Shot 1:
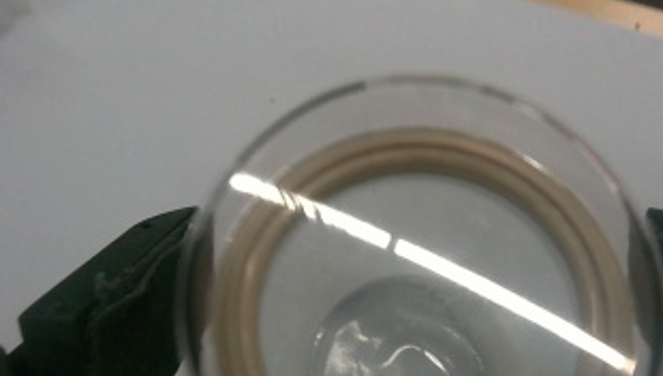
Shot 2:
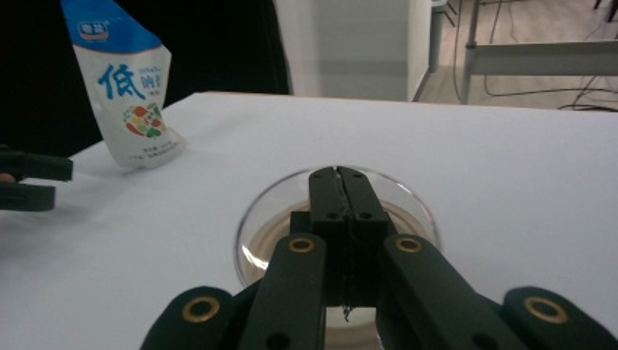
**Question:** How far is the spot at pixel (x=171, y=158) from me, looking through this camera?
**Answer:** 41.5 cm

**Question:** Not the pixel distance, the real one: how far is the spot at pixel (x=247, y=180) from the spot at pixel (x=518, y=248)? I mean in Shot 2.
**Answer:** 25.9 cm

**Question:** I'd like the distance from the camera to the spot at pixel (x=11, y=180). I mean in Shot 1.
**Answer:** 23.6 cm

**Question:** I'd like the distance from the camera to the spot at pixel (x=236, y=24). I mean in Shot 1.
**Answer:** 27.8 cm

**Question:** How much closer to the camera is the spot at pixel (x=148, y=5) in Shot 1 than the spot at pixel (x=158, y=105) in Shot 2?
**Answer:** 8.2 cm

